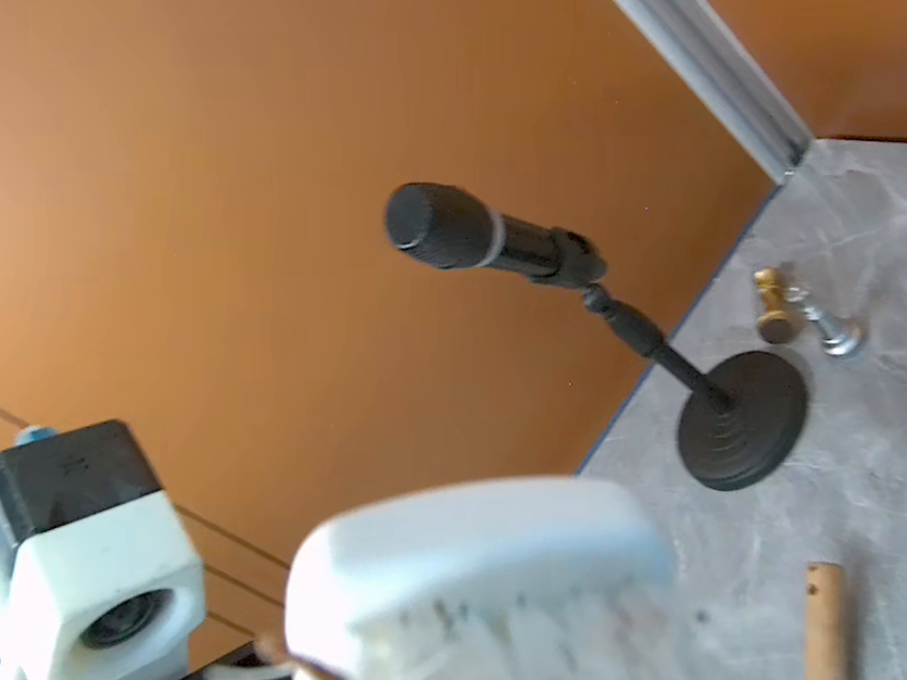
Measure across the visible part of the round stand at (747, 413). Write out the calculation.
True size ≈ 11.2 cm
Opposite edges: (698, 480), (787, 360)
Apparent size = √((787 - 698)² + (480 - 360)²) = 149 px
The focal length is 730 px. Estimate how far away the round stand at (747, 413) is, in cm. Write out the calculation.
Depth = focal length × true size / apparent size = 730 × 11.2 / 149 = 54.9 cm
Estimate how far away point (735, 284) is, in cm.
69.5
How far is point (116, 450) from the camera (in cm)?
16.9
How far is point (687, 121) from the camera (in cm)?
74.4
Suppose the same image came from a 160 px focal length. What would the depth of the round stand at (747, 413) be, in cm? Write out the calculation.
Depth = focal length × true size / apparent size = 160 × 11.2 / 149 = 12.0 cm
